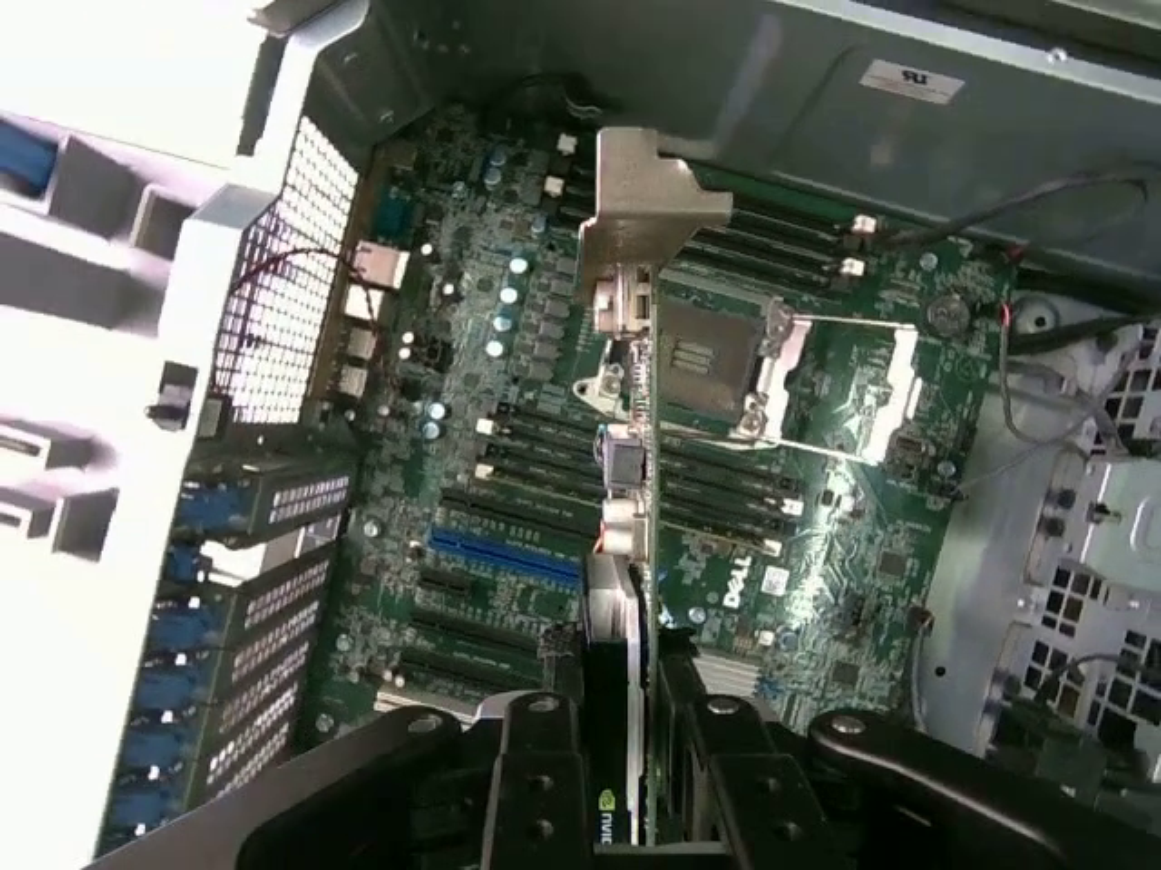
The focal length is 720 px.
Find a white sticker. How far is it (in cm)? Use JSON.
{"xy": [902, 75], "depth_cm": 23.2}
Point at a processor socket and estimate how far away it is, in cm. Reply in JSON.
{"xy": [719, 361], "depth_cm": 34.2}
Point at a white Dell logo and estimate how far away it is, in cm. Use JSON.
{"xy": [739, 586], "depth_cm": 34.7}
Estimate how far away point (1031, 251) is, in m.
0.334
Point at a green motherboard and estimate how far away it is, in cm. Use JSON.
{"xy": [454, 415], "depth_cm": 34.7}
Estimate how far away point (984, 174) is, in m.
0.280
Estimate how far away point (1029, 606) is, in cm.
35.6
